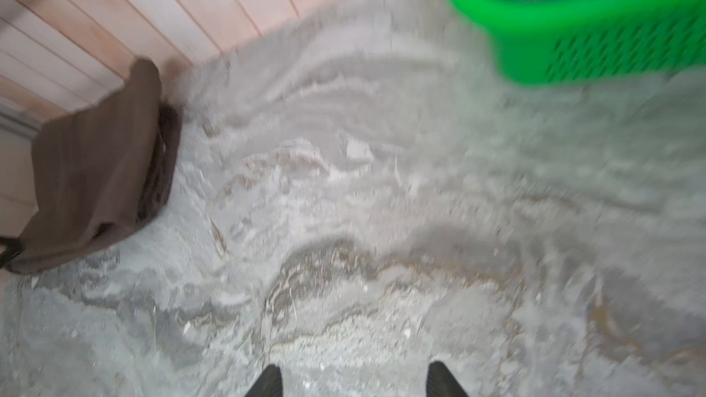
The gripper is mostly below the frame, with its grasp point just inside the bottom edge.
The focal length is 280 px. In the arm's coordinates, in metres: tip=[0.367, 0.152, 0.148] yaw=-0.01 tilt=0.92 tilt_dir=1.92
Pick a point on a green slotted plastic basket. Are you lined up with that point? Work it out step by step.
Green slotted plastic basket: pixel (667, 19)
Spot straight below the gripper: (424, 356)
Error right in the image: about 0.152 m
Error up in the image: about 0.155 m
Image right, in the arm's axes = (cos(yaw), sin(yaw)) = (cos(-0.01), sin(-0.01)) = (1.000, -0.010)
Image up, in the arm's axes = (-sin(yaw), cos(yaw)) = (0.010, 1.000)
Move = error right * image right + error up * image up = 0.152 * (1.000, -0.010) + 0.155 * (0.010, 1.000) = (0.154, 0.153) m
Target = tip + move = (0.367, 0.152) + (0.154, 0.153) = (0.521, 0.305) m
Distance to move = sqrt(0.154^2 + 0.153^2) = 0.217 m
Lined up (within 0.02 m)? 0.217 >= 0.02, so no
